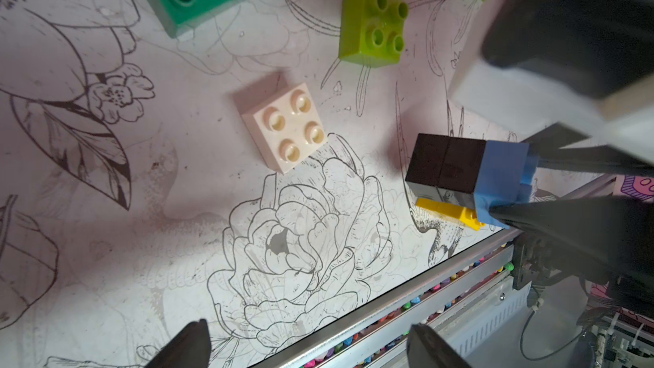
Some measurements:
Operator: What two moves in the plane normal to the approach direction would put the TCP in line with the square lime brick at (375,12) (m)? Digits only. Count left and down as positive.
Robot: [-0.034, -0.101]
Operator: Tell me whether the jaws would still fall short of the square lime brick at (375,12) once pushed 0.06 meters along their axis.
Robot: yes
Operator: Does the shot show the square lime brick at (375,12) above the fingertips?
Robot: yes
